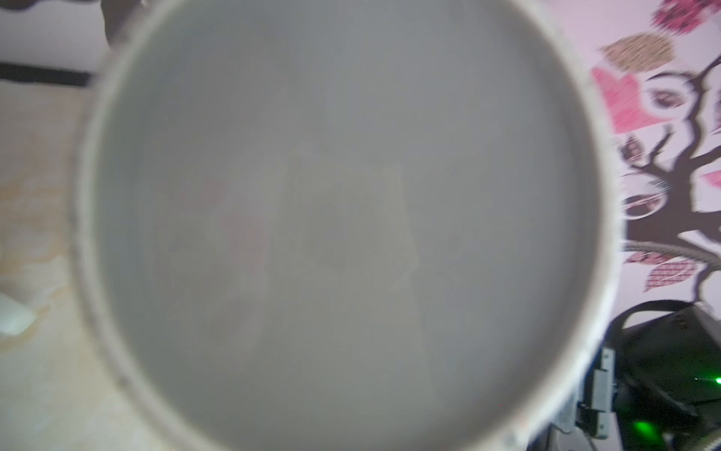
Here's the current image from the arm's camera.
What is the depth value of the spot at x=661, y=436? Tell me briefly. Along the camera's viewing axis, the spot at x=661, y=436 is 22.7 cm out.
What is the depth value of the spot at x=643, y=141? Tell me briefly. The camera is separated from the spot at x=643, y=141 by 47.3 cm.
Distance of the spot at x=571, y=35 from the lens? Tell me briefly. The z-distance from the camera to the spot at x=571, y=35 is 51.3 cm.
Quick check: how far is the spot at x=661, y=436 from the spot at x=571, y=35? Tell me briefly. The spot at x=571, y=35 lies at a distance from the spot at x=661, y=436 of about 62.2 cm.
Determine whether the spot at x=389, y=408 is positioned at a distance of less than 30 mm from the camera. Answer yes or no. no
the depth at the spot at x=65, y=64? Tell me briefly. The range from the camera to the spot at x=65, y=64 is 27.0 cm.
